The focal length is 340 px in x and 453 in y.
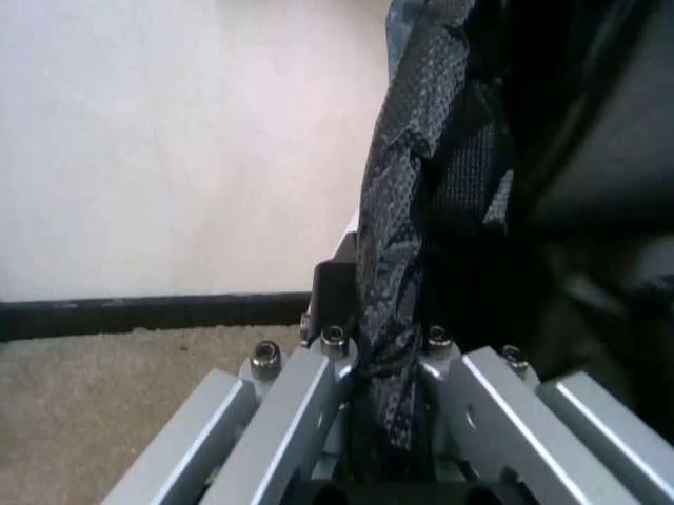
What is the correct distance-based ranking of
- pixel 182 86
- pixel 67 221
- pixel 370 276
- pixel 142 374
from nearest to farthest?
1. pixel 370 276
2. pixel 182 86
3. pixel 67 221
4. pixel 142 374

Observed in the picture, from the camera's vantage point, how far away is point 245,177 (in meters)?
0.442

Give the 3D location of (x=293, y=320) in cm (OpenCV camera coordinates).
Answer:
(-7.3, 8.1, 57.7)

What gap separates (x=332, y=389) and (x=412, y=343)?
0.023m

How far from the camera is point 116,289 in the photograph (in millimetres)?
496

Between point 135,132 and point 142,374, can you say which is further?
point 142,374

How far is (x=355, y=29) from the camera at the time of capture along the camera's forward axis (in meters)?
0.375

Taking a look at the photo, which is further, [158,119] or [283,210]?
[283,210]

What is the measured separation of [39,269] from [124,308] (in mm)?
109

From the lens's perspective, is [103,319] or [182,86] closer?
[182,86]

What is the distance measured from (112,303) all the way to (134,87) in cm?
26.0

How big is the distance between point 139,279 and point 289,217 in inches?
9.05

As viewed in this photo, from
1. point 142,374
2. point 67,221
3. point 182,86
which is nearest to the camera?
point 182,86

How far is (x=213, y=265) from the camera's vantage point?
1.653 ft

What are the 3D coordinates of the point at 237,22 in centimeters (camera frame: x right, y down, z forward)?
(-10.3, -18.2, 35.3)

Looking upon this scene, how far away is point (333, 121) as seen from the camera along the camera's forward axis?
0.424 metres

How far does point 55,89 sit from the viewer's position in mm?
354

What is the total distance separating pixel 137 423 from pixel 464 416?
1.635ft

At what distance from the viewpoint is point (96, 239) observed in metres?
0.450

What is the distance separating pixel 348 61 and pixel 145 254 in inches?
13.17

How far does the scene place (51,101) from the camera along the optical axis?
35.9 centimetres

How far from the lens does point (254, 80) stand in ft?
1.260

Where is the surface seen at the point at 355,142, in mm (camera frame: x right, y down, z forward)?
(24, -110, 443)
